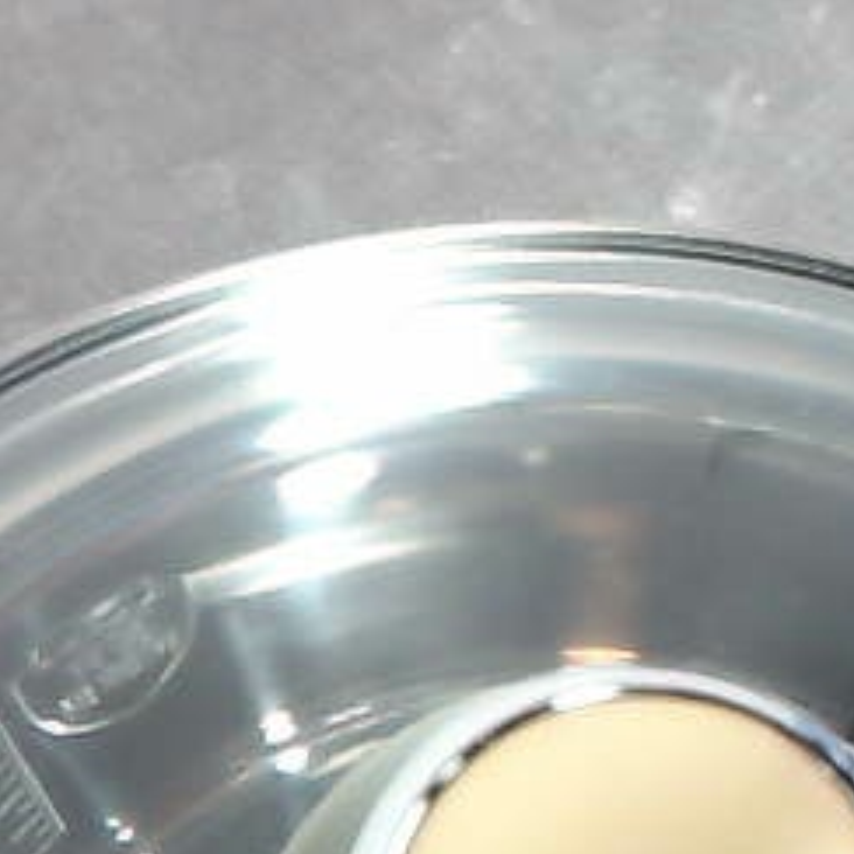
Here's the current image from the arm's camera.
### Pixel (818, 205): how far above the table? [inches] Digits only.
0.0

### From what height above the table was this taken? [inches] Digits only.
12.1

